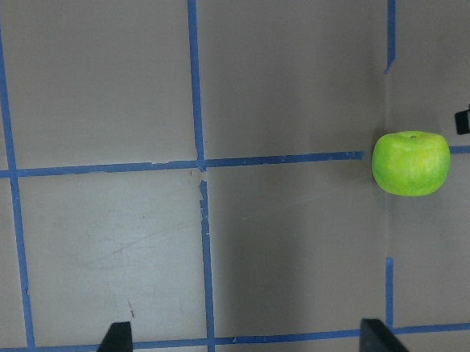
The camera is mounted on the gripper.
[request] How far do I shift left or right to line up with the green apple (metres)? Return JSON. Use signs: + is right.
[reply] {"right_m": 0.197}
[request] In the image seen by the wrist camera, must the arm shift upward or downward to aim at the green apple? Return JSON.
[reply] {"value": "up"}
